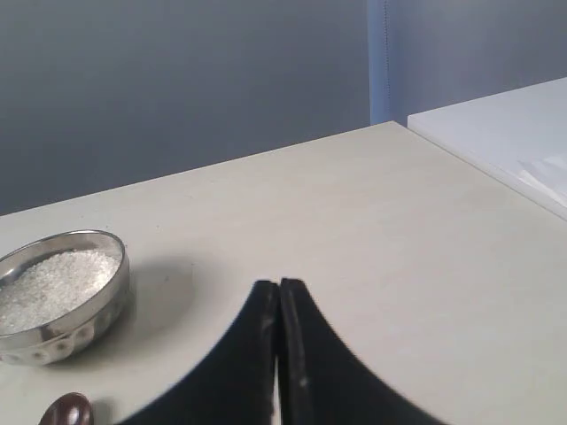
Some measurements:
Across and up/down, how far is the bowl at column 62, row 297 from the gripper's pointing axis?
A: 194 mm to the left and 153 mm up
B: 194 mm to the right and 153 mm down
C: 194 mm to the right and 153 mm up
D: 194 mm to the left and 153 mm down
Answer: D
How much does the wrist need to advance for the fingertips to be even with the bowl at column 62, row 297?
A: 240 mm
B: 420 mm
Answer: A
